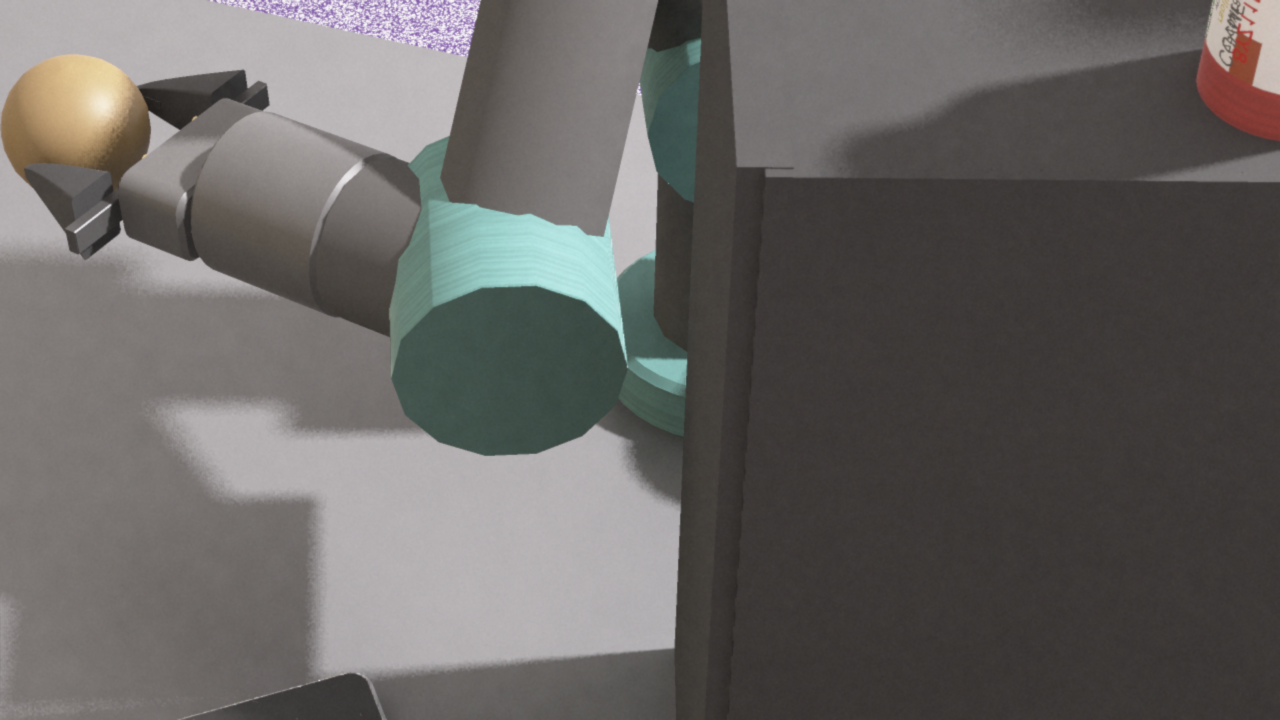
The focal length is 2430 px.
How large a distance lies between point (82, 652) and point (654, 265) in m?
0.35

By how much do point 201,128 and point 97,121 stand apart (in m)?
0.05

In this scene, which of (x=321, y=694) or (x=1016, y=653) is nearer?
(x=1016, y=653)

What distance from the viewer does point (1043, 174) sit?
2.103 feet

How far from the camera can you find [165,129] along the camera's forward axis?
4.497 feet

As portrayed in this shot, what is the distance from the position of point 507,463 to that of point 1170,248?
57.2cm

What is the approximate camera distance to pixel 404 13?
257.0 cm

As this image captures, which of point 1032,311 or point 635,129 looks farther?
point 635,129

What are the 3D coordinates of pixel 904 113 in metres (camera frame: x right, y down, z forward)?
(0.072, -0.067, 0.659)

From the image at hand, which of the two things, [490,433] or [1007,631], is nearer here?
[1007,631]

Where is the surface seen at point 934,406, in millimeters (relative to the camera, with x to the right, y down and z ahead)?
(84, 13, 696)

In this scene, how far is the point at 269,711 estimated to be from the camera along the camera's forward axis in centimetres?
105.8

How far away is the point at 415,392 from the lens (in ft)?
3.19

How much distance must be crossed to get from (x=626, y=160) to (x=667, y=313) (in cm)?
19.3

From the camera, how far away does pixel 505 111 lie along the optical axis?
3.193 ft

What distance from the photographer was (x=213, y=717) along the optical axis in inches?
41.52

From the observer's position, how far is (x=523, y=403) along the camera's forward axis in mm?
983
